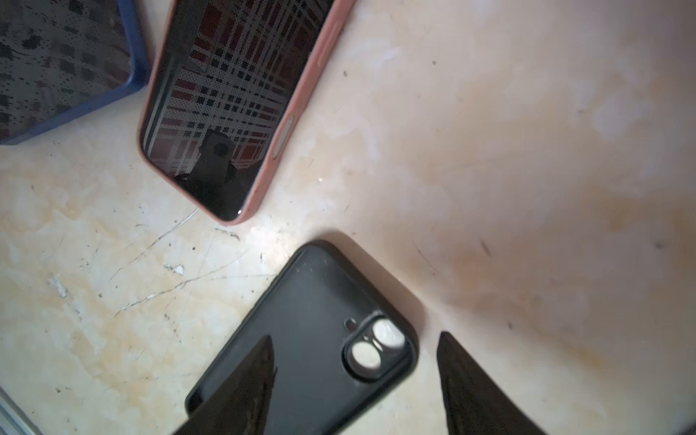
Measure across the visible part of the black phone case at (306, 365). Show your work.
Actual size ≈ 7.9 cm
Edges: (245, 318), (364, 409)
Apparent size = sqrt((364 - 245)^2 + (409 - 318)^2) = 150 px
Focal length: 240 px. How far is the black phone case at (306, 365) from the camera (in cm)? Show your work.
Depth = focal length * actual size / apparent size = 240 * 7.9 / 150 = 12.6 cm
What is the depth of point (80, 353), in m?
0.188
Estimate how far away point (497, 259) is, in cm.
10.3
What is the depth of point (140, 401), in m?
0.179
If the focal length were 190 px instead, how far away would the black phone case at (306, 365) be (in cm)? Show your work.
Depth = focal length * actual size / apparent size = 190 * 7.9 / 150 = 10.0 cm
